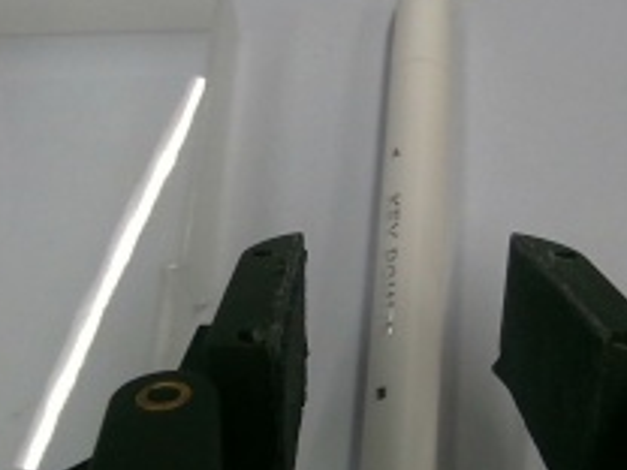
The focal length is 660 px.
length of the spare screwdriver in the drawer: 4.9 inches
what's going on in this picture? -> two black gripper fingers are on either side of a slim off-white pen-like stick on a pale surface, with a clear plastic box-like thing and a bright streak of light on the left.
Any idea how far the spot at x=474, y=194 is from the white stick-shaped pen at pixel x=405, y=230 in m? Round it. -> 0.02 metres
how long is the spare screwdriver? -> the spare screwdriver is 4.9 inches long.
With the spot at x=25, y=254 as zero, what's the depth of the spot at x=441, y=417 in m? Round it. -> -0.02 metres
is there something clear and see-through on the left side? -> yes, there is
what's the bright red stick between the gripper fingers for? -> it's not red, it's off-white, and looks like a pen
